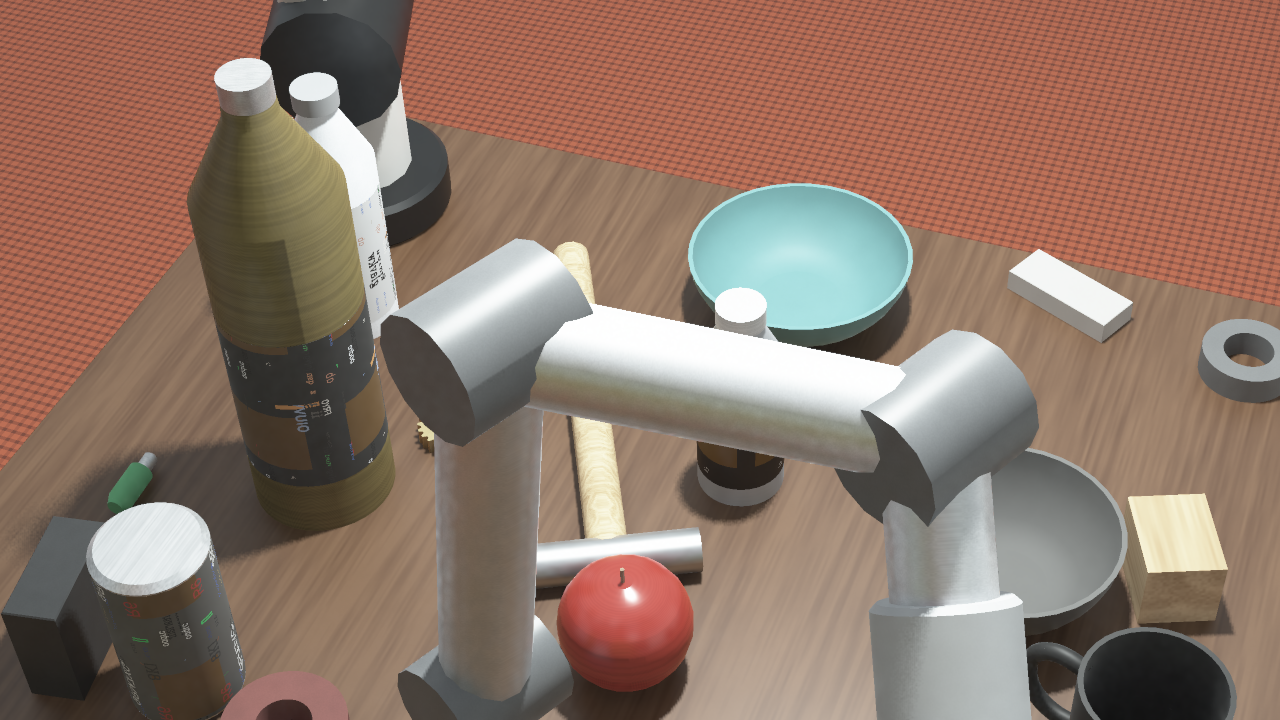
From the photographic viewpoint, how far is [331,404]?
46.78 inches

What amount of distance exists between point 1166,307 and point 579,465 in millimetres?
421

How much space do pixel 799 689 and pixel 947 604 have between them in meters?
0.35

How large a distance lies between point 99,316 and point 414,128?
1.22 meters

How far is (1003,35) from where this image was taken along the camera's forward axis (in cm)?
295.9

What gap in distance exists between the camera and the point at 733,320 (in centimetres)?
117.0

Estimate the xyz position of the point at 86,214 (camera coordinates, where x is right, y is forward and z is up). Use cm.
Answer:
(-74.2, 273.3, 19.5)

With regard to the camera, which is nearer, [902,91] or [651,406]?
[651,406]

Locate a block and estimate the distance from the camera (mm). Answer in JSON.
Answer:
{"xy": [1173, 559], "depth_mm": 1157}

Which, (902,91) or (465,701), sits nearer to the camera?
(465,701)

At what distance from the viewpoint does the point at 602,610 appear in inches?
43.95

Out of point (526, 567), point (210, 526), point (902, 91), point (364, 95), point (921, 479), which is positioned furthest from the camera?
point (902, 91)

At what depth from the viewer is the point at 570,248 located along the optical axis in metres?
1.40

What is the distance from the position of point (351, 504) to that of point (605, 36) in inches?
72.30

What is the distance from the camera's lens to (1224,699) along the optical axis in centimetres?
105.4

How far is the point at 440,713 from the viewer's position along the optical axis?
3.263 ft

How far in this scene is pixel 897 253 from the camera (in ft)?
4.51

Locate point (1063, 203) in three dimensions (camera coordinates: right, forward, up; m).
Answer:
(0.556, 2.679, 0.206)

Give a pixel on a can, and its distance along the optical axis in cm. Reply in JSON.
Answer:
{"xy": [167, 611], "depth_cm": 108.1}
